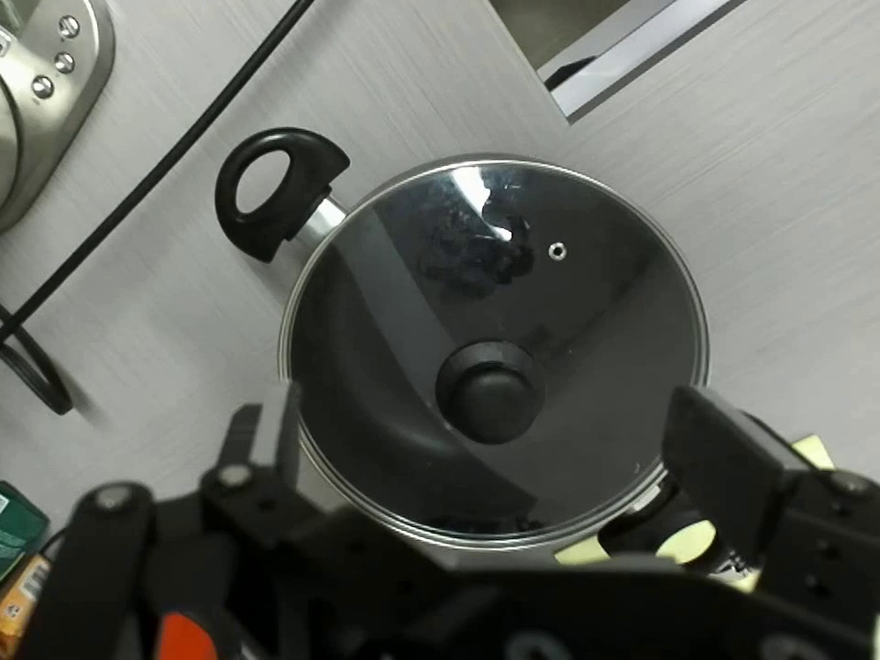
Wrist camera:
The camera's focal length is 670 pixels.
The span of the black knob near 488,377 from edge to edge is 5.6 centimeters.
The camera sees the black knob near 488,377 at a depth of 35.6 centimeters.
